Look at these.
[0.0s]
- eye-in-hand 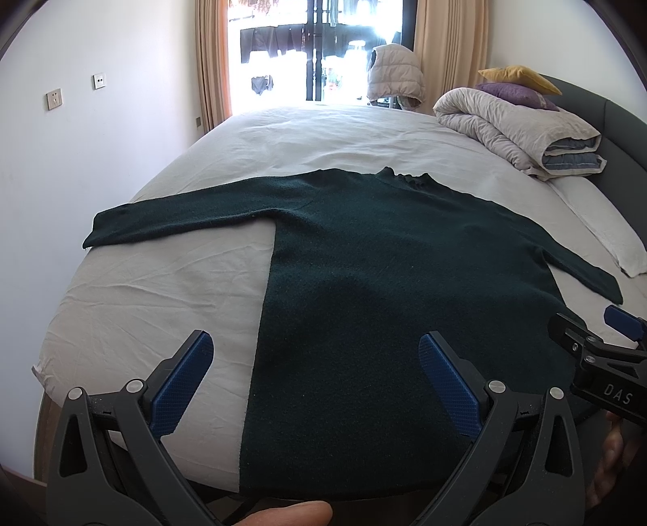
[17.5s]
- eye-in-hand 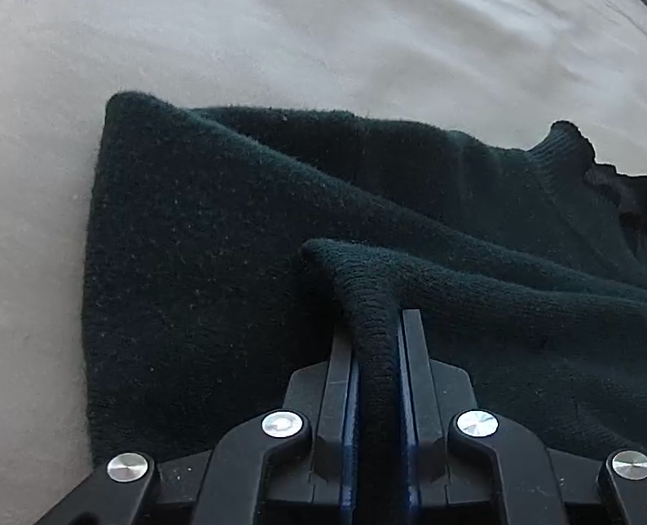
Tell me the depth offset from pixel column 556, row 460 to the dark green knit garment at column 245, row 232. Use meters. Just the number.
0.06

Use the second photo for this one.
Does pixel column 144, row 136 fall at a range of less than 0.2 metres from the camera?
Yes

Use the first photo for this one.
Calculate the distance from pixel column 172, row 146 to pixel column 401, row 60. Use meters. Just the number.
2.36

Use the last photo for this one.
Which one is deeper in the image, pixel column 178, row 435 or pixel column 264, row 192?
pixel column 264, row 192

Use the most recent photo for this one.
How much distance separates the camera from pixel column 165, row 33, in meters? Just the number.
0.18

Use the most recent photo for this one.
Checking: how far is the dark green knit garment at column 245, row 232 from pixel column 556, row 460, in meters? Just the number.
0.10

